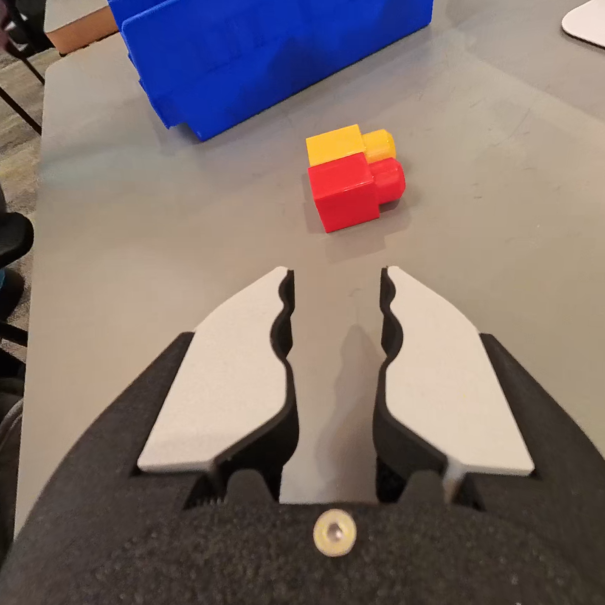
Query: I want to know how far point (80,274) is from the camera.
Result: Point (80,274) appears at a camera distance of 11.4 in.
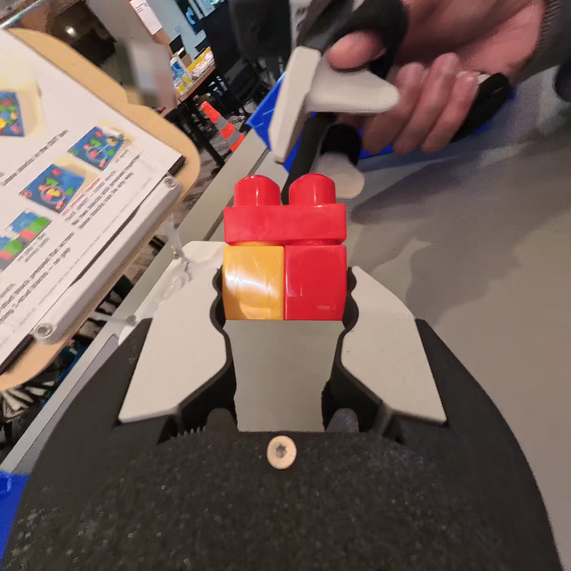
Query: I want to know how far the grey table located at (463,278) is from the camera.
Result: The grey table located at (463,278) appears at a camera distance of 7.1 in.
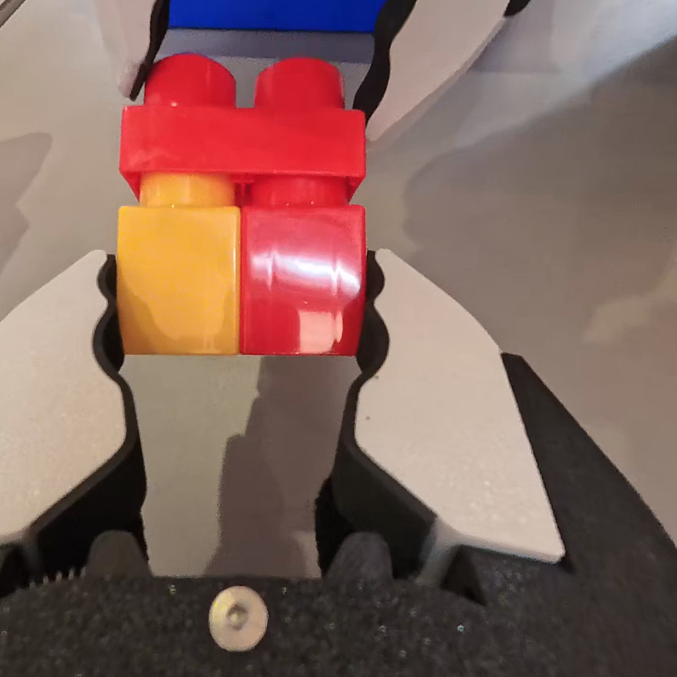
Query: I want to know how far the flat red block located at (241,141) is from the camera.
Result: The flat red block located at (241,141) appears at a camera distance of 4.5 in.
